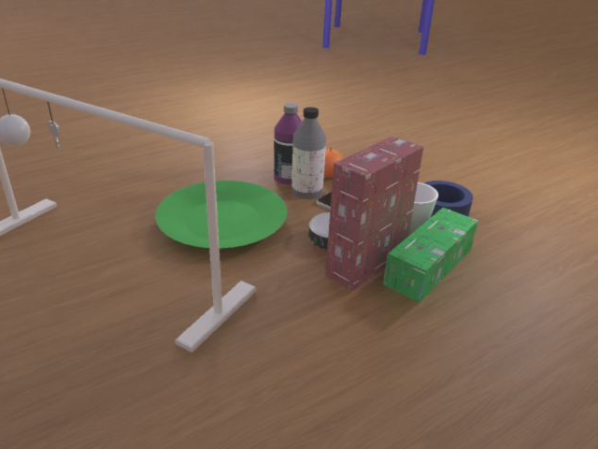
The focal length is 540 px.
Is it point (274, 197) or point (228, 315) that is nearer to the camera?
point (228, 315)

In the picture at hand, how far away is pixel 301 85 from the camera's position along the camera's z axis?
175.3 centimetres

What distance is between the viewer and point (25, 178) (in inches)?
45.79

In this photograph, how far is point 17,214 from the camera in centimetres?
99.8

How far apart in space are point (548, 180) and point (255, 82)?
95.7 cm

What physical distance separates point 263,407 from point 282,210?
17.71 inches

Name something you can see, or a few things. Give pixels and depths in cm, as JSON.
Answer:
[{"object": "bottle", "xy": [308, 156], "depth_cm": 107.3}, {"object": "box", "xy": [429, 253], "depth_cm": 86.2}, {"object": "ball", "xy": [12, 130], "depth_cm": 84.9}]

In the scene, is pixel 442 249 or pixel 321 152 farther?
pixel 321 152

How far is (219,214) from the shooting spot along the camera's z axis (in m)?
1.054

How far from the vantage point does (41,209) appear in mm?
1035

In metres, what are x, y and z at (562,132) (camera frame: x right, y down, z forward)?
(0.710, -0.249, 1.478)

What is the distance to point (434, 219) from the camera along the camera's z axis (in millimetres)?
952

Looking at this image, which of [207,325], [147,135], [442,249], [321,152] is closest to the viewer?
[207,325]

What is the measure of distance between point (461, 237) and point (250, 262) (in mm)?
358

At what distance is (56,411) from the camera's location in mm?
658

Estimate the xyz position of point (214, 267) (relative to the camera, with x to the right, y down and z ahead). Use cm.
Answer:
(-11.9, 6.0, 75.4)

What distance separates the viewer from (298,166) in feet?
3.588

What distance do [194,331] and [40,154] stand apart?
0.753m
